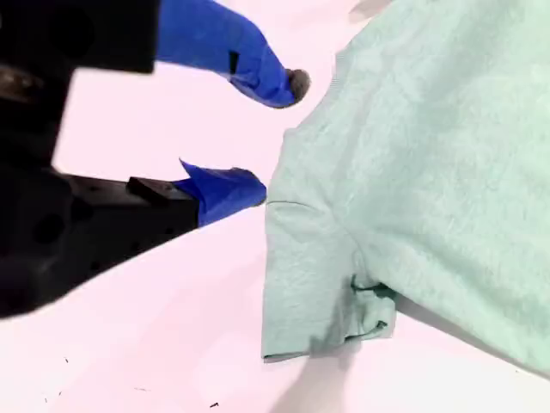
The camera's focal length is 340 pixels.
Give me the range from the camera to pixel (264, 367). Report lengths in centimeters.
The depth is 15.3 centimeters.

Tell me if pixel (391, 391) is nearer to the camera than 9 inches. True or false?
true

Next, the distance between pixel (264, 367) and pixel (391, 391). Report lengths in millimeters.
Looks like 57 millimeters.

